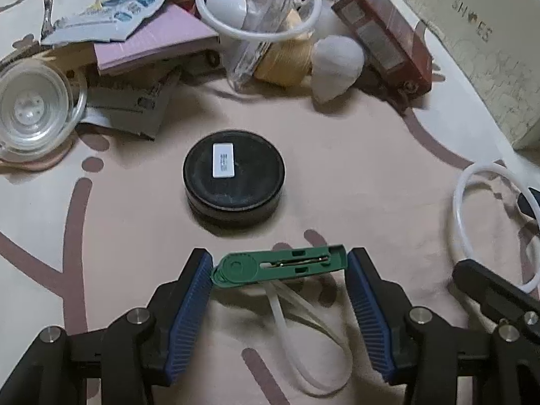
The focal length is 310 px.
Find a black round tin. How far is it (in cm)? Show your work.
Pixel: (233, 180)
Edges: (182, 171), (283, 186)
Size in pixels = √((283 - 182)² + (186 - 171)²) = 102 px
Physical size ≈ 4.7 cm
Distance from the camera = focal length · physical size / size in pixels = 310 · 4.7 / 102 = 14.3 cm
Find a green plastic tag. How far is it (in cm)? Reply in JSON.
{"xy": [279, 264], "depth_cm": 10.7}
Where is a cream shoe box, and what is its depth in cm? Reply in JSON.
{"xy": [507, 48], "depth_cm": 18.8}
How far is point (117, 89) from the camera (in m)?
0.17
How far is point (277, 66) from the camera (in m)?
0.18
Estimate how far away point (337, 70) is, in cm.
16.8
